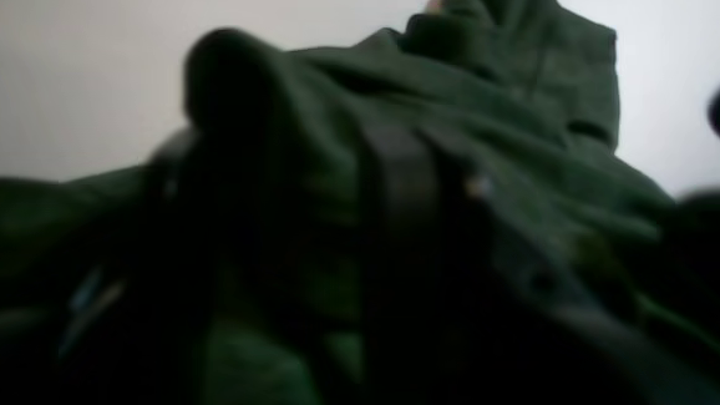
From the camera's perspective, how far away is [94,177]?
0.728 ft

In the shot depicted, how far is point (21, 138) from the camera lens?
0.22 metres

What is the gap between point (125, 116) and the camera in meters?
0.24

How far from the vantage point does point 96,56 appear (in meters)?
0.25

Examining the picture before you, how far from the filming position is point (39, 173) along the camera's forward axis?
21.8 centimetres
